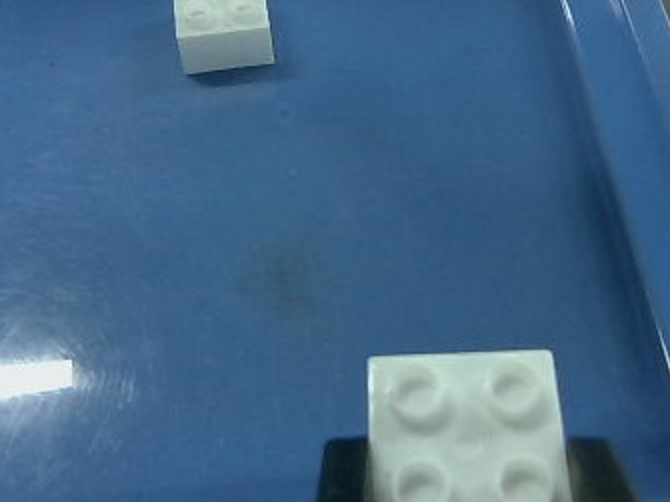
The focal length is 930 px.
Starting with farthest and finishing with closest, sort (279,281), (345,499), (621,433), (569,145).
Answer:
(569,145) > (279,281) > (621,433) > (345,499)

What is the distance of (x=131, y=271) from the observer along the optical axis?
291 millimetres

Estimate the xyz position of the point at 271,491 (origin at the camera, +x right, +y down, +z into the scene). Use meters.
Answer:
(-0.017, 0.064, 0.257)

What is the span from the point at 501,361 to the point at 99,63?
227 mm

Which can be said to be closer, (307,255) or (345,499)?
(345,499)

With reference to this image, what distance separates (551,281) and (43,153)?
171mm

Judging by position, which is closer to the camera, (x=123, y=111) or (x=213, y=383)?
(x=213, y=383)

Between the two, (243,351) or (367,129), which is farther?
(367,129)

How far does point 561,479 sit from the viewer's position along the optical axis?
0.147 metres

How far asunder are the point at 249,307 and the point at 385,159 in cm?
6.9

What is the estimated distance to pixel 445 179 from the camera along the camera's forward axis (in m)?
0.307

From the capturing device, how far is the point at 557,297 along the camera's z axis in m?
0.284

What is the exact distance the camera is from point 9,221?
0.301 meters

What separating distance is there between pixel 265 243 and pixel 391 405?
14.7cm

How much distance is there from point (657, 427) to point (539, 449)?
0.423 ft

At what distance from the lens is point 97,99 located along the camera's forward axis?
12.86 inches

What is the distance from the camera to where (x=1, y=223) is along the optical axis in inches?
11.84

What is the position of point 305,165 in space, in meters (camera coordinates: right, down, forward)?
(-0.010, -0.029, 0.311)

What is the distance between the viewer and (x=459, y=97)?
32.5 centimetres

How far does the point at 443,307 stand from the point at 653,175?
77 mm

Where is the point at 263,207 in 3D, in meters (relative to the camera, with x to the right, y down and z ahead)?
(-0.023, -0.014, 0.303)

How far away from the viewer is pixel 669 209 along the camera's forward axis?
0.274 meters

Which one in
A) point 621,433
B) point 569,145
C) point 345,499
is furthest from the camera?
point 569,145
